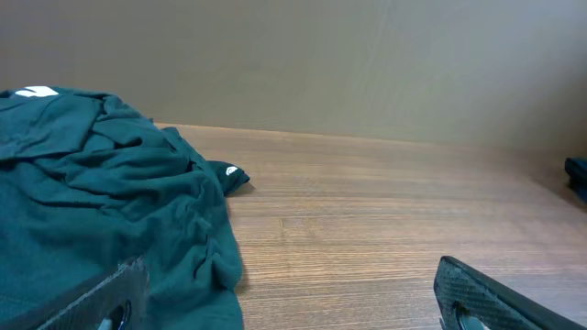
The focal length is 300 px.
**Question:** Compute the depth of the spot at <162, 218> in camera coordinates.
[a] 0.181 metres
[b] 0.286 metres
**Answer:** b

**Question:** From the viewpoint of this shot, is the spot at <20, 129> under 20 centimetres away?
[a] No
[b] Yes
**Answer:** a

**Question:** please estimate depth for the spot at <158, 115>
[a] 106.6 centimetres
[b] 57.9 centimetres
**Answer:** b

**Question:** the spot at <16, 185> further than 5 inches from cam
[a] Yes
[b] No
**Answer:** a

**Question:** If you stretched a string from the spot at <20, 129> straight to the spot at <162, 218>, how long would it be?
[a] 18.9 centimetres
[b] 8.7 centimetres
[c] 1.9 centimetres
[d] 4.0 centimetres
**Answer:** a

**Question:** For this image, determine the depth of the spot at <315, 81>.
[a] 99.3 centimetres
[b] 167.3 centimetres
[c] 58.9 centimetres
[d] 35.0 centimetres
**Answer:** c

